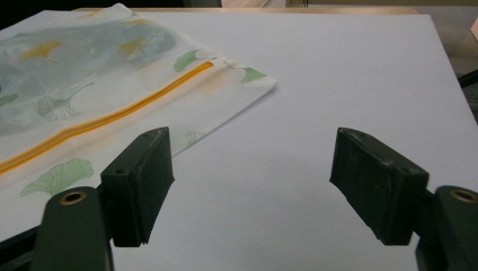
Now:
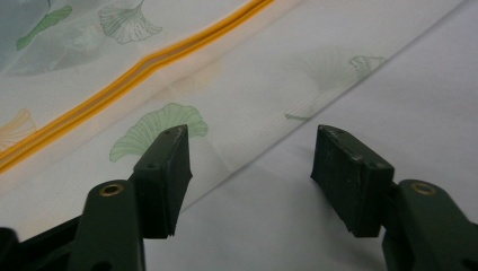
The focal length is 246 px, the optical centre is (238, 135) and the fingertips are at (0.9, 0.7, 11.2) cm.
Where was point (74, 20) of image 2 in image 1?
[18, 104]
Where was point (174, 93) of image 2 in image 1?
[78, 152]
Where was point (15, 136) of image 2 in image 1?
out of view
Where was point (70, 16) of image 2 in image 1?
[15, 101]
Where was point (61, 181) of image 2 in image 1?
out of view
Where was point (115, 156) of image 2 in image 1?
[25, 193]
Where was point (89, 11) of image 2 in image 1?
[31, 99]
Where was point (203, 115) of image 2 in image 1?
[92, 165]
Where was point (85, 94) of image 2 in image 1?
[12, 153]
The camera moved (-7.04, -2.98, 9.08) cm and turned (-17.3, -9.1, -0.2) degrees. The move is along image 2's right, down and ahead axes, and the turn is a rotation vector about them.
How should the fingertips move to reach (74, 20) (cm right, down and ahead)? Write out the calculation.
Same point in image 1: (18, 104)
Lens distortion: small
With the camera's turn undone = (18, 104) rotated by (17.3, 9.1, 0.2) degrees = (66, 31)
Disparity in y = 31 - 20 = 11 px
Pixels from centre = 31 - 135 = -104 px
Depth = (focal length × move down - pixels from centre × move ahead) / disparity = (246 × (-2.98) - (-104) × 9.08) / 11 = (-733.08 - (-944.32)) / 11 = 211.24 / 11 = 19.2 cm
Right of the camera = (x - centre x) × depth / focal length = (74 - 238) × 19.2 / 246 = -12.8 cm
Down from the camera = (y - centre y) × depth / focal length = (20 - 135) × 19.2 / 246 = -9.0 cm
From the fingertips = (right, down, depth) - fingertips = (-12.8, -9.0, 19.2) - (0.9, 0.7, 11.2) = (-13.7, -9.7, 8.0) cm
Between the fingers? no
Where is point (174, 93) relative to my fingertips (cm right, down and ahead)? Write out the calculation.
Same point in image 1: (78, 152)
Lens distortion: small
With the camera's turn undone = (78, 152) rotated by (17.3, 9.1, 0.2) degrees = (126, 78)
Disparity in x = 126 - 174 = -48 px
Pixels from centre = 126 - 238 = -112 px
Depth = (focal length × move right - pixels from centre × move ahead) / disparity = (246 × (-7.04) - (-112) × 9.08) / (-48) = (-1731.84 - (-1016.96)) / (-48) = -714.88 / (-48) = 14.9 cm
Right of the camera = (x - centre x) × depth / focal length = (174 - 238) × 14.9 / 246 = -3.9 cm
Down from the camera = (y - centre y) × depth / focal length = (93 - 135) × 14.9 / 246 = -2.5 cm
From the fingertips = (right, down, depth) - fingertips = (-3.9, -2.5, 14.9) - (0.9, 0.7, 11.2) = (-4.8, -3.2, 3.7) cm
Between the fingers? no
